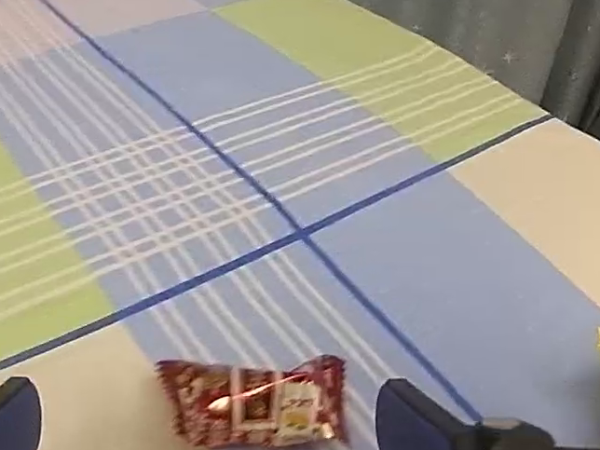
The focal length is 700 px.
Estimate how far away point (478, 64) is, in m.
1.046
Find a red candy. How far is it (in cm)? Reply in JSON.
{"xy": [220, 406], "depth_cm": 18.1}
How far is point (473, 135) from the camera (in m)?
0.301
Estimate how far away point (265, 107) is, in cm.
31.0
